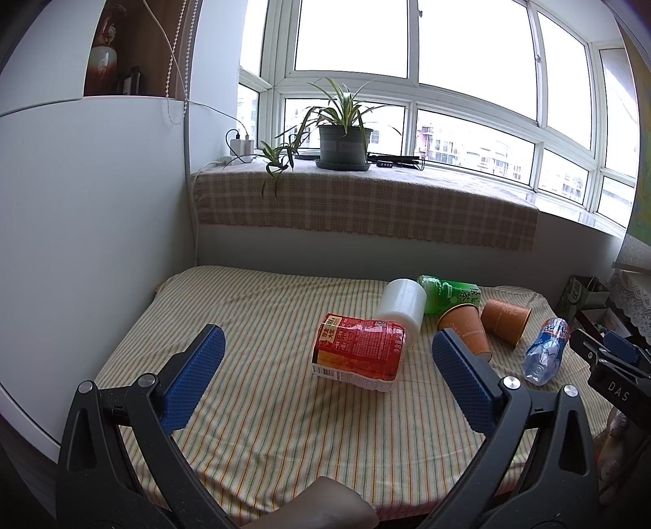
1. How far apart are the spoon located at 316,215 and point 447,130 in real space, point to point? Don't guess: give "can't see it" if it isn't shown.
can't see it
2. Find the white cylinder. Give the pixel, then the depth in millimetres. Don't guess: give "can't see it" if it isn't shown.
401,311, 302 mm
